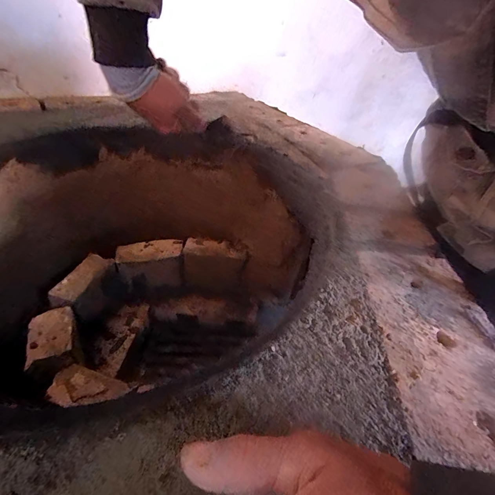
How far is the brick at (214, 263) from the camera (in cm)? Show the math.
Opposite edges: (182, 256), (247, 256)
Real size ≈ 14.1 cm
Apparent size = 247 − 182 = 65 px
Focal length ≈ 300 px
Distance from the camera = focal length × real size ÷ apparent size = 300 × 14.1 ÷ 65 = 65.1 cm
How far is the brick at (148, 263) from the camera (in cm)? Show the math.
Opposite edges: (115, 263), (180, 263)
Real size ≈ 14.0 cm
Apparent size = 180 − 115 = 65 px
Distance from the camera = focal length × real size ÷ apparent size = 300 × 14.0 ÷ 65 = 64.6 cm
